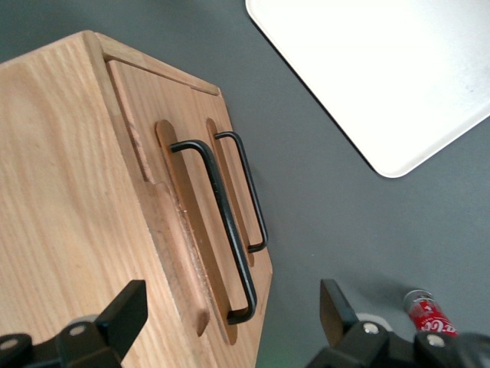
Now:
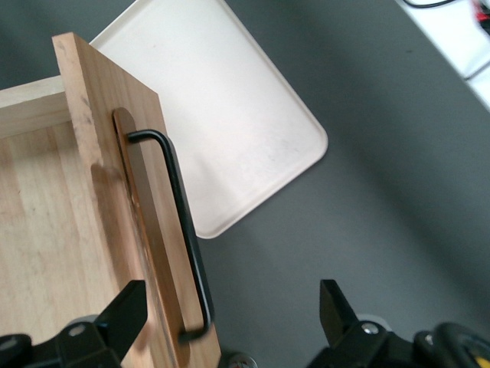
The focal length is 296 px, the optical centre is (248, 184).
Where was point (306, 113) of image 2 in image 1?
out of view
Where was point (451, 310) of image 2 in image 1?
out of view
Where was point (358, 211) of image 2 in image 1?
out of view
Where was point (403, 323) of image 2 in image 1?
out of view
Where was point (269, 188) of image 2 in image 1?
[464, 122]
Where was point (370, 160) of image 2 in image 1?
out of view
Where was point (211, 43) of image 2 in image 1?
out of view
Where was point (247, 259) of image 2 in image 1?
[433, 198]
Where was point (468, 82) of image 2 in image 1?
out of view
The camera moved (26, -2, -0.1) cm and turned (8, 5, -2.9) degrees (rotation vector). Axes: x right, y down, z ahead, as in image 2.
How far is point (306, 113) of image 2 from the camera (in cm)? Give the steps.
Same point in image 1: out of view, so can't triangulate
Depth ≈ 47.2 cm
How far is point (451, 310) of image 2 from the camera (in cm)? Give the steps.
Same point in image 1: out of view, so can't triangulate
Depth ≈ 47.3 cm
